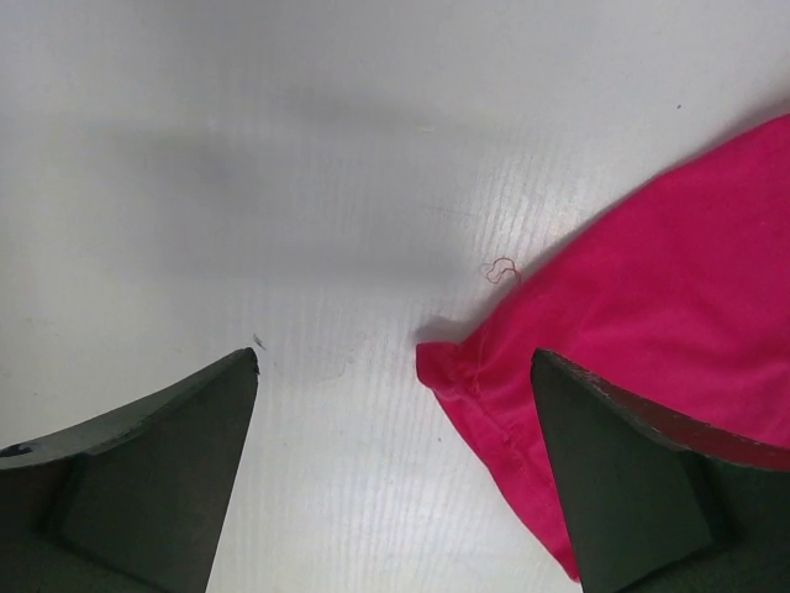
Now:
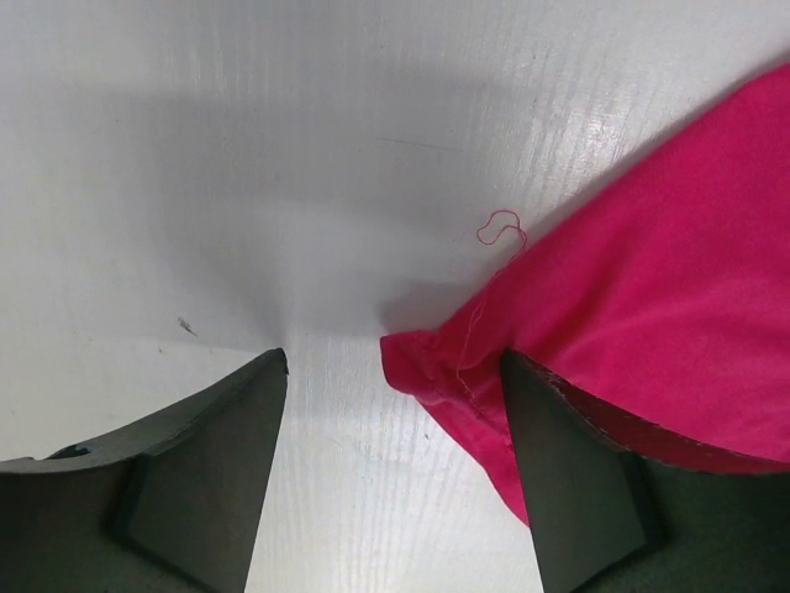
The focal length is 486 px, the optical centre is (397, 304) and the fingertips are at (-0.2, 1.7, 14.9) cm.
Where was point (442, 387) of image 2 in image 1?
[459, 385]
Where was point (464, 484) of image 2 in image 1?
[468, 485]
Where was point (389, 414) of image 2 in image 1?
[411, 419]
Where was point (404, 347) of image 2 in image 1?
[434, 354]
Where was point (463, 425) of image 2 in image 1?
[472, 422]
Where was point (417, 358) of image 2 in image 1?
[444, 362]
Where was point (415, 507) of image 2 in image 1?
[426, 507]
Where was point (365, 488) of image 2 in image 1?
[386, 489]
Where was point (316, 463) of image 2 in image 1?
[346, 465]
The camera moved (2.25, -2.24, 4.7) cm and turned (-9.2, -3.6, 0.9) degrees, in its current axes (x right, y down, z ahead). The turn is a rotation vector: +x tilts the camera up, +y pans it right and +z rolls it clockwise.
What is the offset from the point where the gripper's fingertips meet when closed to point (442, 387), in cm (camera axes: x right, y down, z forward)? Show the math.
In image 1: (459, 385)
Lens distortion: small
Without the rotation = (459, 385) rotated by (9.2, 3.6, -0.9) degrees = (490, 305)
Shift in y = 305 - 387 = -82 px
Pixels from centre = 305 - 304 = 1 px
Depth = (focal length * move down - pixels from centre * move ahead) / shift = (486 * (-2.24) - 1 * 4.7) / (-82) = (-1088.64 - 4.7) / (-82) = -1093.34 / (-82) = 13.3 cm
Right of the camera = (x - centre x) * depth / focal length = (442 - 397) * 13.3 / 486 = 1.2 cm
Down from the camera = (y - centre y) * depth / focal length = (387 - 304) * 13.3 / 486 = 2.3 cm
Offset = (right, down, depth) - fingertips = (1.2, 2.3, 13.3) - (-0.2, 1.7, 14.9) = (1.4, 0.6, -1.6) cm
Between the fingers? yes
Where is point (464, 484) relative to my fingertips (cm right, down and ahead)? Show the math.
In image 1: (468, 485)
Lens distortion: small
Without the rotation = (468, 485) rotated by (9.2, 3.6, -0.9) degrees = (498, 401)
Shift in y = 401 - 484 = -83 px
Pixels from centre = 401 - 304 = 97 px
Depth = (focal length * move down - pixels from centre * move ahead) / shift = (486 * (-2.24) - 97 * 4.7) / (-83) = (-1088.64 - 455.9) / (-83) = -1544.54 / (-83) = 18.6 cm
Right of the camera = (x - centre x) * depth / focal length = (464 - 397) * 18.6 / 486 = 2.6 cm
Down from the camera = (y - centre y) * depth / focal length = (484 - 304) * 18.6 / 486 = 6.9 cm
Offset = (right, down, depth) - fingertips = (2.6, 6.9, 18.6) - (-0.2, 1.7, 14.9) = (2.8, 5.2, 3.7) cm
Between the fingers? no
